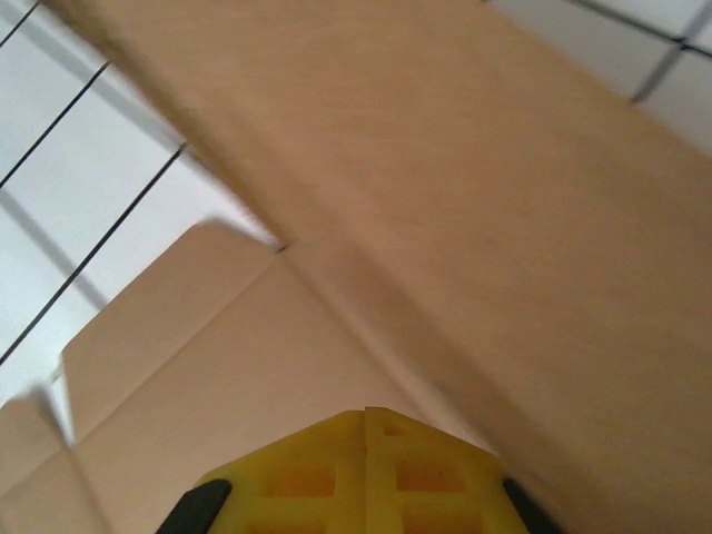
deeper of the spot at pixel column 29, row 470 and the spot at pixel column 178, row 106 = the spot at pixel column 178, row 106
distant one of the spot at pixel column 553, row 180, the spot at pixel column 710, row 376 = the spot at pixel column 553, row 180
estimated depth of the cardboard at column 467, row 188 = 22.6cm
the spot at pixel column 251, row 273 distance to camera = 24.2cm
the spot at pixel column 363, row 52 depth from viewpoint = 26.0cm
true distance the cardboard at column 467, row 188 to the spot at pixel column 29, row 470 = 28.4cm
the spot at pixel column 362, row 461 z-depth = 6.8cm
